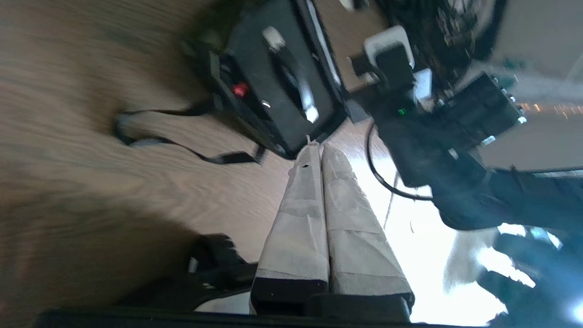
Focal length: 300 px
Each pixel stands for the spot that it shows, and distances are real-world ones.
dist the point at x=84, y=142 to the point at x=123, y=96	4.1in
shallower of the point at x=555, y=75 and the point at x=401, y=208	the point at x=555, y=75
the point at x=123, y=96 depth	20.6in
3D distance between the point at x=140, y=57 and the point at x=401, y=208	43.7in
